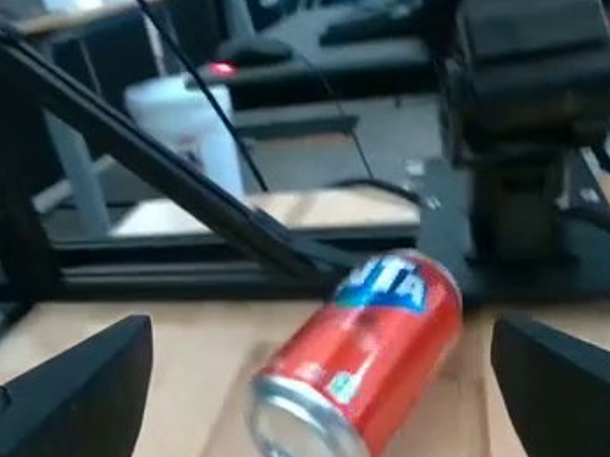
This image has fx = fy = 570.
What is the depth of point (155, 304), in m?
0.42
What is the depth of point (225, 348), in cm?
36.0
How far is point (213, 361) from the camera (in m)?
0.35
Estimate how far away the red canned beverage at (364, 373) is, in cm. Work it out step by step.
True size ≈ 5.8 cm
Endpoints: (298, 332), (414, 405)
Size in the image = sqrt((414 - 298)^2 + (405 - 332)^2) = 137 px
Distance = focal length * true size / size in the image = 570 * 5.8 / 137 = 24.1 cm
